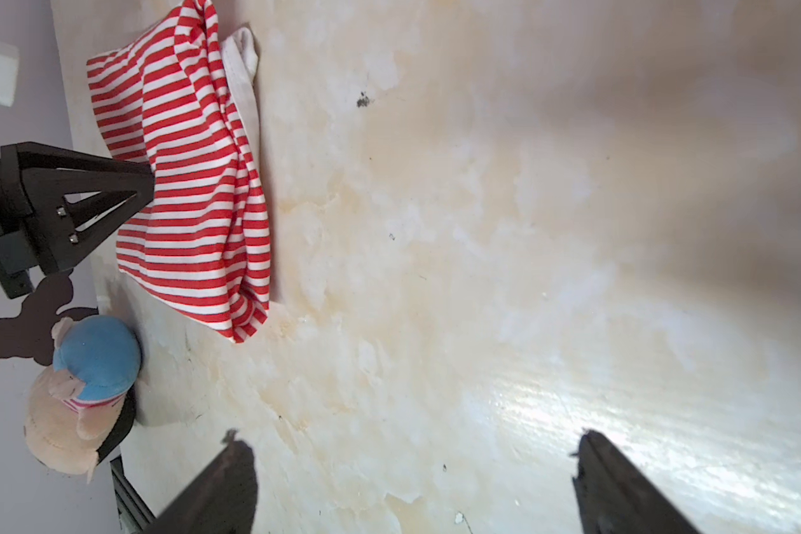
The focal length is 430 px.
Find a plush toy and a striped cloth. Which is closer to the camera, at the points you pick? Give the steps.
Plush toy: pixel (77, 391), depth ≈ 41.5 cm
Striped cloth: pixel (196, 243), depth ≈ 27.1 cm
Compare the depths: 27.1 < 41.5
Closer to the camera: striped cloth
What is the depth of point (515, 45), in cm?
14.8
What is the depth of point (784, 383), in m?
0.111
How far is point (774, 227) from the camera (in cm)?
10.9
